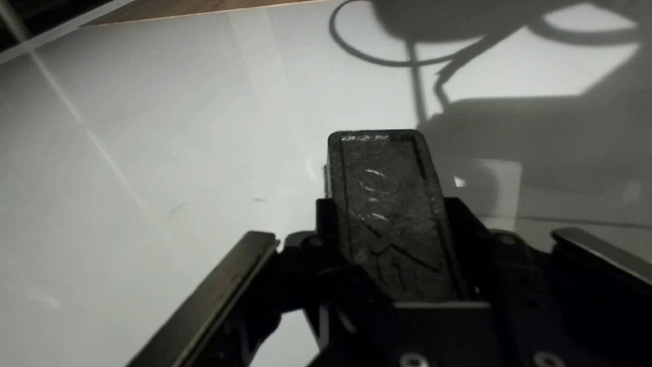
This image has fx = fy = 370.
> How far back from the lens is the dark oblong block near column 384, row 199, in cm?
15.4 cm.
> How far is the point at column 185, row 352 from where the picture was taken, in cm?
Around 7.9 cm.
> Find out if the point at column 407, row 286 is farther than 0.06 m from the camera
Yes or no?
Yes.
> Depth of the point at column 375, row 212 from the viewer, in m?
Close to 0.150 m.
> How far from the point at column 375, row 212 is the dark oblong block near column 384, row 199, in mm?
It's about 8 mm.
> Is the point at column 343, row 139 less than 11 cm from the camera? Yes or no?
No.
